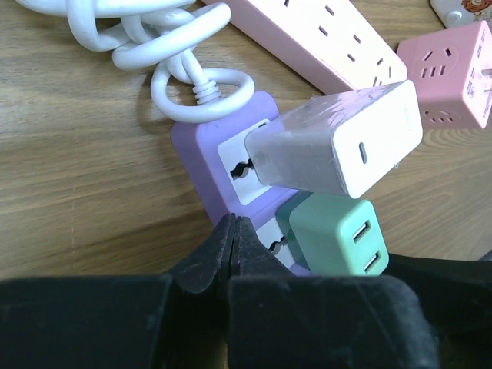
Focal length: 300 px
[request] Is the end effector offset to the left relative to the plug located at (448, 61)? (Y/N)
[reply] Y
[request] Judging by the photo, is the white charger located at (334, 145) more to the left or more to the right than the plug?
[reply] left
[request] If the plug is the reference, is the white charger farther from the camera or closer?
[reply] closer
[request] To reach the plug, which vertical direction in the picture must the white charger travel?
[reply] up
